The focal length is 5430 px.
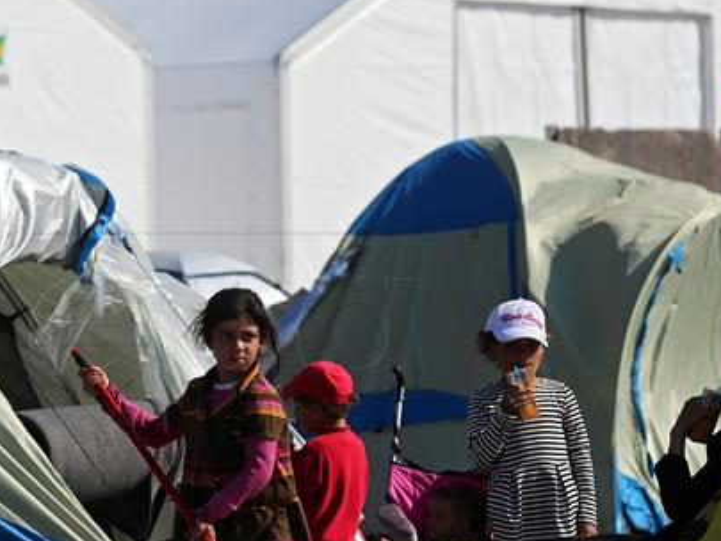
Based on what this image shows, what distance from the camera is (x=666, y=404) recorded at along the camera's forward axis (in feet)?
95.9

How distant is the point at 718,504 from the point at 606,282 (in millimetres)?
12189

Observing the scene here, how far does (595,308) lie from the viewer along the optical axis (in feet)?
94.1

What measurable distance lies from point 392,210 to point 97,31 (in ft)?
48.3

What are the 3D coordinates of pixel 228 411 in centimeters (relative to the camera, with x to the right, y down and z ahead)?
(-40, 43, 1666)

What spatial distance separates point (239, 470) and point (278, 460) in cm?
32

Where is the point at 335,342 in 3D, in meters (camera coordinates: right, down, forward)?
(-0.14, 0.41, 30.74)

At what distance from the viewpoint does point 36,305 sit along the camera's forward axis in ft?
76.2

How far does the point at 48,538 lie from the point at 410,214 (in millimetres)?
10860

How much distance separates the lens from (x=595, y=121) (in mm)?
51428

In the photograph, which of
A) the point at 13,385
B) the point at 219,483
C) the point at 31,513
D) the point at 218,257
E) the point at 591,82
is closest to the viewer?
the point at 219,483

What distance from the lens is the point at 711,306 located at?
2989cm

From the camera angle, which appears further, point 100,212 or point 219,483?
point 100,212

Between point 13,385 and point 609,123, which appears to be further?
point 609,123

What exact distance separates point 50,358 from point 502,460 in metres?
5.53

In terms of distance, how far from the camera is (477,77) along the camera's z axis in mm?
49400

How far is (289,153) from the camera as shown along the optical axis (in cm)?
4610

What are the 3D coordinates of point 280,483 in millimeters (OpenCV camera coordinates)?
(-248, 660, 16823)

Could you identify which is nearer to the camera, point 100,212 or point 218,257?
point 100,212

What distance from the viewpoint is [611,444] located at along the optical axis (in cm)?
2793

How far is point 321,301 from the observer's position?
101 feet

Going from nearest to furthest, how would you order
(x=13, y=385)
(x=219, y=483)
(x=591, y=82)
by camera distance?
(x=219, y=483)
(x=13, y=385)
(x=591, y=82)

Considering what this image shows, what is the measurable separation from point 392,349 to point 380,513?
36.6 feet
